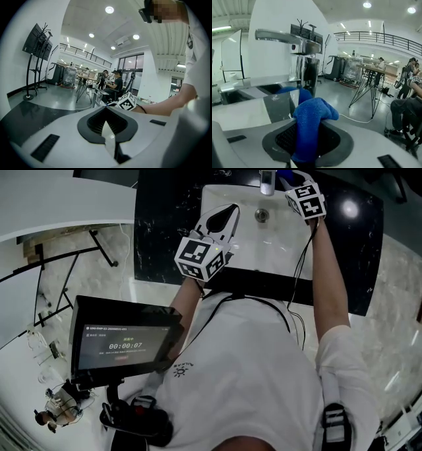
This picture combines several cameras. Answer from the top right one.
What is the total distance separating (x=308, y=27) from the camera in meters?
1.76

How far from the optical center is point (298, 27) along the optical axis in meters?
1.44

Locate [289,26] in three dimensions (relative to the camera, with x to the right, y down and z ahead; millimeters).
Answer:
(-676, -1500, 1341)

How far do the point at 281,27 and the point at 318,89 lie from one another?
187.0 cm

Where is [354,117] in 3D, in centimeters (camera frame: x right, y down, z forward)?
(61.0, 53.0, 94.4)

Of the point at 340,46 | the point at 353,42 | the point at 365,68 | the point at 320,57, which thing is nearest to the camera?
the point at 365,68

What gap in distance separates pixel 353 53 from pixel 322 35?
4.284 ft

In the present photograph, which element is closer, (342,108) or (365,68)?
(365,68)

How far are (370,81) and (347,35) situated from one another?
441.8cm

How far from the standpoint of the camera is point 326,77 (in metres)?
3.04

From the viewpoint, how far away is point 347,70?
2306mm

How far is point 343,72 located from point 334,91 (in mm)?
1531

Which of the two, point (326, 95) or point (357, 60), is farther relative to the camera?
point (357, 60)

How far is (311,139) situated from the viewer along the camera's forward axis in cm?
8.7

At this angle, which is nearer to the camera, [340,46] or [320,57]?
[320,57]

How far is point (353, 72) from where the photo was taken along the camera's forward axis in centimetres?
222.6

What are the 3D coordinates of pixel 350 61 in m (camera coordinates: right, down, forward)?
(1.142, -0.750, 2.128)

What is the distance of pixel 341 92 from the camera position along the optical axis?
5.893ft

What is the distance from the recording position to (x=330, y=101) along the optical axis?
131.8 cm

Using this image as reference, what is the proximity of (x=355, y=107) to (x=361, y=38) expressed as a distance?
225.28 inches

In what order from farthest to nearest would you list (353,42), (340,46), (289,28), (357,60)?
(340,46) → (353,42) → (357,60) → (289,28)

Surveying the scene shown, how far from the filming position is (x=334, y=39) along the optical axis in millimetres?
3209

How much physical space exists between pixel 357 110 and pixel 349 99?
37.0cm
